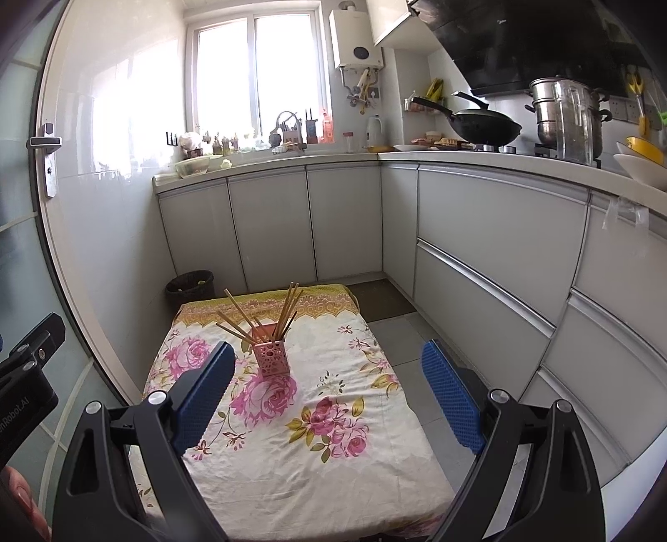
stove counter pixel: <500, 161>
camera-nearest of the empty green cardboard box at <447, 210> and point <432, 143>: can't see any empty green cardboard box
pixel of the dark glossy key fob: not in frame
